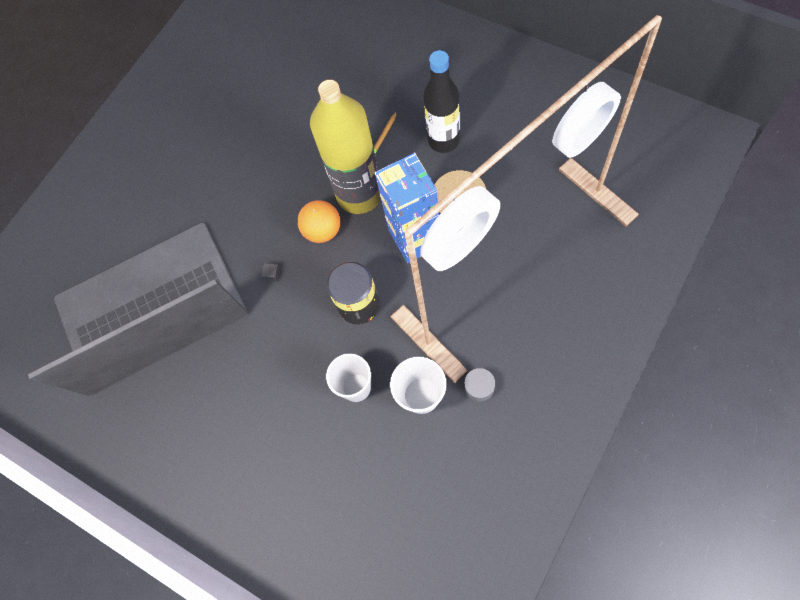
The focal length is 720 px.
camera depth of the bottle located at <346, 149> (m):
1.11
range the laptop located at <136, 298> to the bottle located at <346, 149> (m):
0.48
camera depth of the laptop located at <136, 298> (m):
1.28
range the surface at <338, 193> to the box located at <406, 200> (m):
0.22
